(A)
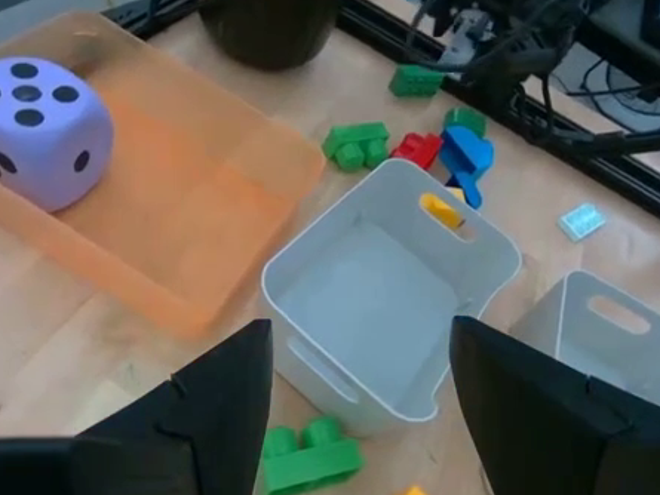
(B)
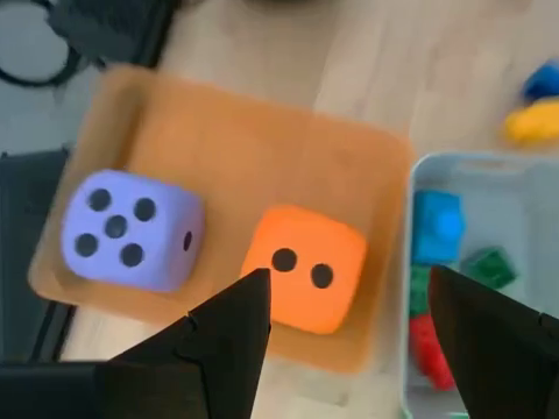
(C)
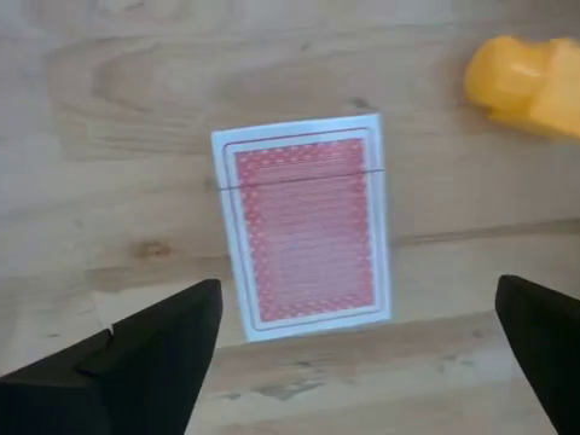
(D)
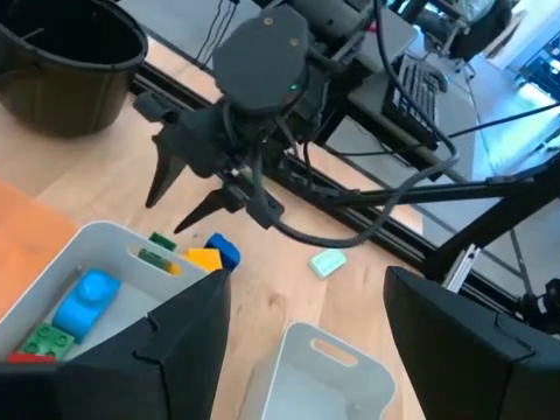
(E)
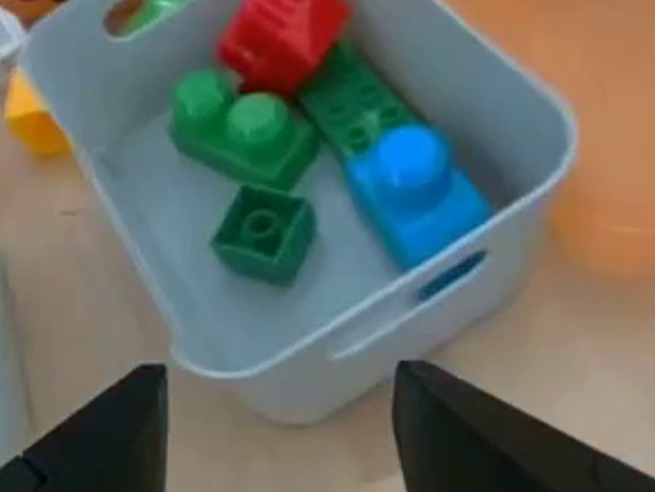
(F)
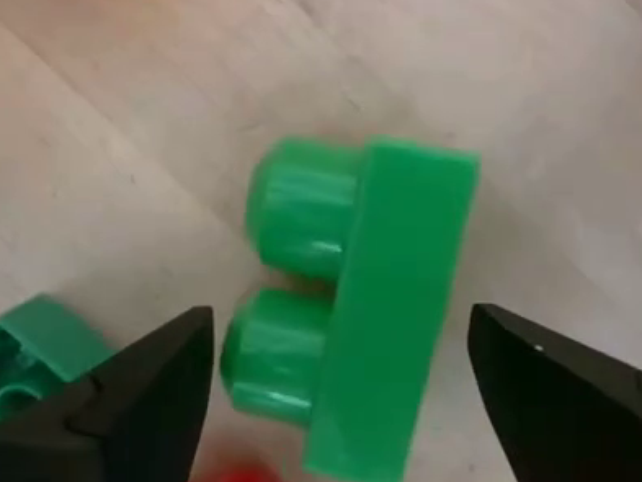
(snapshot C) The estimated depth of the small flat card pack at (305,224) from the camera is 18 cm.
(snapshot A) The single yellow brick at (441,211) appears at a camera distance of 43 cm.
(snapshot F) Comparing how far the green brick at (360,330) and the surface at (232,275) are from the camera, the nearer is the green brick at (360,330).
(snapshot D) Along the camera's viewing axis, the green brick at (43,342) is 31 cm out.
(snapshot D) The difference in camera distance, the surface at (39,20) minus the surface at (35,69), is 10 cm.
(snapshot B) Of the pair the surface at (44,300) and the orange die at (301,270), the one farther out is the surface at (44,300).
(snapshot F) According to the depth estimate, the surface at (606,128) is 12 cm from the camera.
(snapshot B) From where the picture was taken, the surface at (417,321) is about 27 cm away.
